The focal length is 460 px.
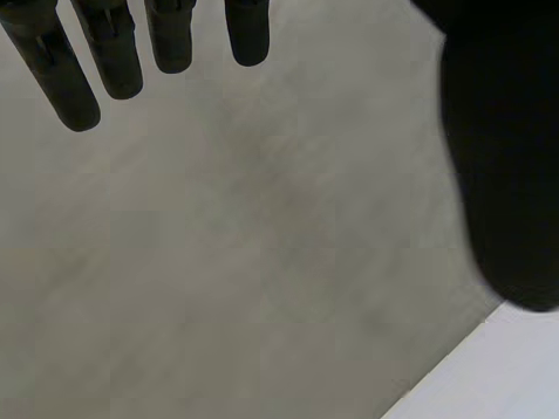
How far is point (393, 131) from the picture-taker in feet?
2.395

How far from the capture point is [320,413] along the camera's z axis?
1.982ft

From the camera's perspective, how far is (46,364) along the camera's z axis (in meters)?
0.519

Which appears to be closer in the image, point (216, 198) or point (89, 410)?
point (89, 410)

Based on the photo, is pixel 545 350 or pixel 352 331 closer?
pixel 545 350

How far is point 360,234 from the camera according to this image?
677 millimetres

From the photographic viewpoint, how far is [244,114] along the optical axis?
0.661 m

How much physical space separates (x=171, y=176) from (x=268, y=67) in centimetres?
22.3

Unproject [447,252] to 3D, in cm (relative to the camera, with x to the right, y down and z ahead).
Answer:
(25.7, 6.6, 71.4)

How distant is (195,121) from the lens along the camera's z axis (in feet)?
2.091

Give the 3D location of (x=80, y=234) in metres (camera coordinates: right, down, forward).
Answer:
(-0.248, 0.031, 0.561)

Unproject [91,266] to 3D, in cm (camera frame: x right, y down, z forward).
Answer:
(-23.2, 7.0, 55.7)

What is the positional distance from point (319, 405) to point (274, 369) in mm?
80

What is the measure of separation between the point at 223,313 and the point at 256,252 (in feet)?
0.305

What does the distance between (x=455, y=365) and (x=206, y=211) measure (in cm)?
40.0

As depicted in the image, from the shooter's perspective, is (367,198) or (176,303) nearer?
(176,303)

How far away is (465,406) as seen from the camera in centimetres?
52.6

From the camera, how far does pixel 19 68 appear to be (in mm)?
580

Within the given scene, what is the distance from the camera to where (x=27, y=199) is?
551mm

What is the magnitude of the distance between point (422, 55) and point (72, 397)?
72.3cm

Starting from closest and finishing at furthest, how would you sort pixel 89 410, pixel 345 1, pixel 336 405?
1. pixel 89 410
2. pixel 336 405
3. pixel 345 1

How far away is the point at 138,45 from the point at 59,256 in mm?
307

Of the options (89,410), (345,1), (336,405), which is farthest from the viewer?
(345,1)
